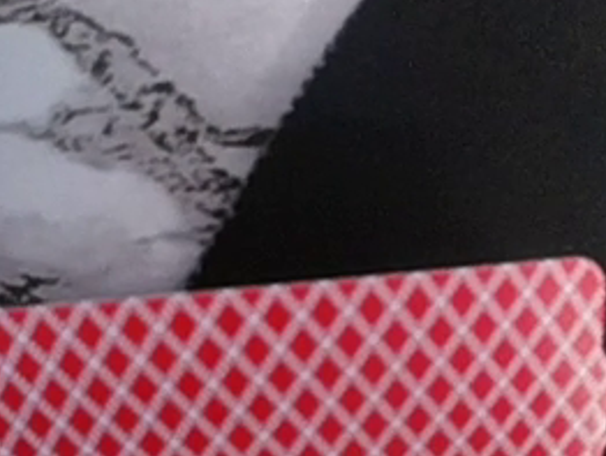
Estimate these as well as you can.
| point (276,28) depth from viewpoint | 7 cm. |
| point (510,376) distance from viewpoint | 7 cm. |
| estimated 3D distance, point (378,232) to point (510,376) | 2 cm. |
| depth at point (378,232) | 8 cm. |
| point (160,246) z-depth | 8 cm. |
| spatial distance point (593,269) to point (109,112) | 5 cm. |
| point (593,269) z distance from camera | 7 cm. |
